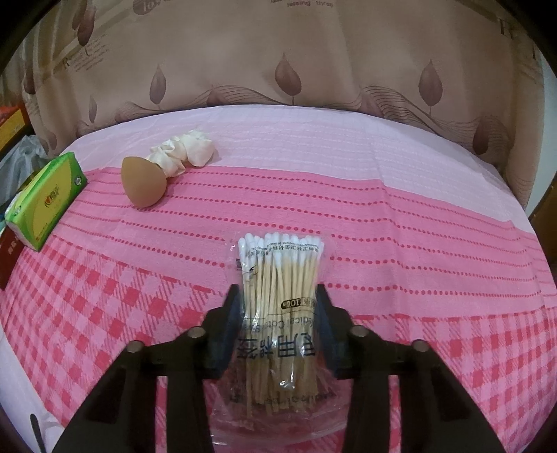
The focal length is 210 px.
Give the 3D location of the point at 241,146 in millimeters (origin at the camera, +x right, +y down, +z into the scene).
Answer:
(-43, -110, 242)

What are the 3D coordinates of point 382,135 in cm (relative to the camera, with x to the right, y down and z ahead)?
(15.8, -15.4, 27.0)

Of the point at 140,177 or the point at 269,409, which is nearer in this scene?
the point at 269,409

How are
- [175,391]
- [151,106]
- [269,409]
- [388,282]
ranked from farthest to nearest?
[151,106] → [388,282] → [269,409] → [175,391]

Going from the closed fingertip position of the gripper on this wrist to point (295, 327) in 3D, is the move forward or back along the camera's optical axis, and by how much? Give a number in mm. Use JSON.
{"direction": "back", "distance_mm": 31}

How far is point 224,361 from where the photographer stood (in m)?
0.068

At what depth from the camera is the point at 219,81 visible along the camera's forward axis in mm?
316

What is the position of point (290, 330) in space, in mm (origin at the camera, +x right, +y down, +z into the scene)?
(7, 45, 98)

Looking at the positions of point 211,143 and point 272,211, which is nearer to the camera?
point 272,211

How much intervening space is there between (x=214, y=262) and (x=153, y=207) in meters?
0.095

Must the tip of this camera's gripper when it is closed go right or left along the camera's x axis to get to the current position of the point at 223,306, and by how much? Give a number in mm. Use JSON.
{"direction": "left", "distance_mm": 26}

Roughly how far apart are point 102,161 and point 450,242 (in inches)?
19.21

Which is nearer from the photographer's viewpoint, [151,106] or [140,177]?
[140,177]

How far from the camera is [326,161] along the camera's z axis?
218 mm

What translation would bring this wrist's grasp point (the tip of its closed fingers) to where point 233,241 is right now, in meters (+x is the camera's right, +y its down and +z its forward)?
(-0.033, -0.034, 0.024)

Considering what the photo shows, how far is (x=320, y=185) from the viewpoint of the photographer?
19.2 cm

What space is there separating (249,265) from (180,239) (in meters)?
0.069

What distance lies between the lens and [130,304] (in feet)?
0.389

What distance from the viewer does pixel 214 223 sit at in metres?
0.164

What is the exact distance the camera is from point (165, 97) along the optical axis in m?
0.348

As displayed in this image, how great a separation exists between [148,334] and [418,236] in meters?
0.214

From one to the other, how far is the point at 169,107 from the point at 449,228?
21.02 inches

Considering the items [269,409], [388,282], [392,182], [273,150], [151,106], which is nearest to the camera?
[269,409]

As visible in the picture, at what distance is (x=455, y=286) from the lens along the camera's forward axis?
4.81 inches

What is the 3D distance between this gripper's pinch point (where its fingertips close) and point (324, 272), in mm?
34

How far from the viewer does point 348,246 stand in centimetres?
14.9

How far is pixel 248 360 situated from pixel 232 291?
0.037m
